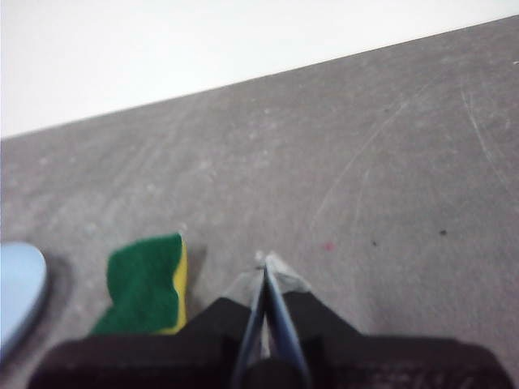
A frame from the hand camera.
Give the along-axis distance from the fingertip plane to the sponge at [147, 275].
5.1 inches

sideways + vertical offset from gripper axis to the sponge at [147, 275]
3.6 inches to the left; 3.6 inches down

